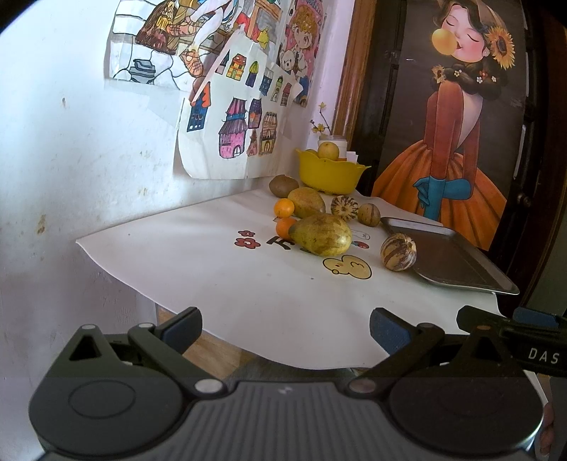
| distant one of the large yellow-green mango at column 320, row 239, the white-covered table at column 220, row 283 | the large yellow-green mango |
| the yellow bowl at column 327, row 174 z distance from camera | 66.5 centimetres |
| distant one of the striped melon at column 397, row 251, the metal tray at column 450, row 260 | the metal tray |
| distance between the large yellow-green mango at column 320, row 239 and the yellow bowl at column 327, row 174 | 41.2 centimetres |
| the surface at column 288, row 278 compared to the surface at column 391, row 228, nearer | the surface at column 288, row 278 |
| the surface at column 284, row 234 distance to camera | 34.7 centimetres |
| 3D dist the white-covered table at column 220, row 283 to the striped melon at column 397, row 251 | 21.7 centimetres |
